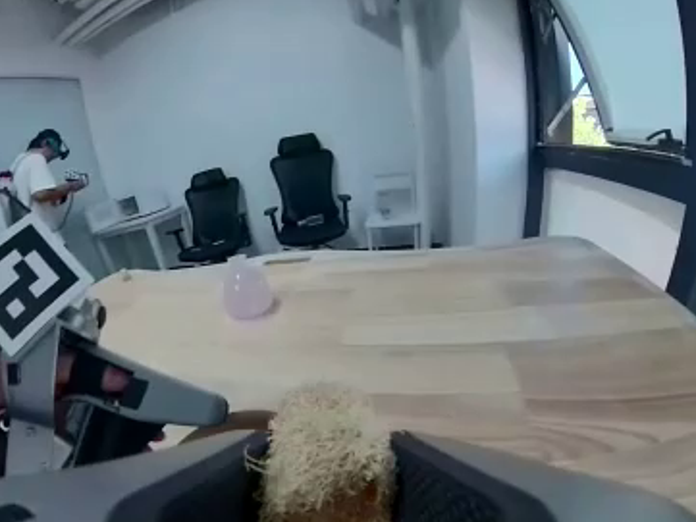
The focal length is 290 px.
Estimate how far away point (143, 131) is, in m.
2.357
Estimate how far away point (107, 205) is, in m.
2.363
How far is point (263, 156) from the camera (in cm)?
234.8
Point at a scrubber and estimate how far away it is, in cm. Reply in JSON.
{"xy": [322, 478], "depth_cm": 7.8}
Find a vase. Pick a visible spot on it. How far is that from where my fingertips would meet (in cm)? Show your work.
Where the fingertips would meet: pixel (314, 428), depth ~ 10.7 cm
Vase: pixel (245, 291), depth ~ 44.4 cm
Ahead = object depth - fingertip depth = 44.4 - 10.7 = 33.7 cm
Right of the fingertips ~ -13.0 cm
Down from the fingertips ~ -5.3 cm
Distance = sqrt(ahead**2 + right**2 + down**2) = sqrt(33.7**2 + (-13.0)**2 + (-5.3)**2) = 36.5 cm
